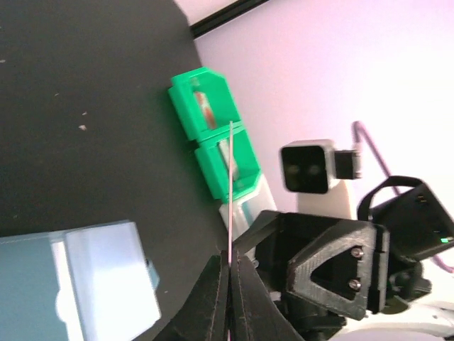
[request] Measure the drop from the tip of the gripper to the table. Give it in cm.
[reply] 15.8
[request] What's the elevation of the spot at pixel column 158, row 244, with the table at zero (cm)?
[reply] 0.0
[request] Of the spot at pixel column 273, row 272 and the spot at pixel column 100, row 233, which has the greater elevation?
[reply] spot at pixel column 273, row 272
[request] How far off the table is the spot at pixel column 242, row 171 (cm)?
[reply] 3.7
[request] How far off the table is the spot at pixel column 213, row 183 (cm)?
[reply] 1.8
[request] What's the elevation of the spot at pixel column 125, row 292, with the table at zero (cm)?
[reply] 1.8
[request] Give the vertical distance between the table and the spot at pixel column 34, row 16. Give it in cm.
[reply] 0.0
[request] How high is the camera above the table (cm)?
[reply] 19.6
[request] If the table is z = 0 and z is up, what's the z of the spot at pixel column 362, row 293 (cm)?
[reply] 19.8
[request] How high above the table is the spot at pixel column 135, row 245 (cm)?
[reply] 1.9
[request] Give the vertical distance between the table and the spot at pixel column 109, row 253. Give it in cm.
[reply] 1.6
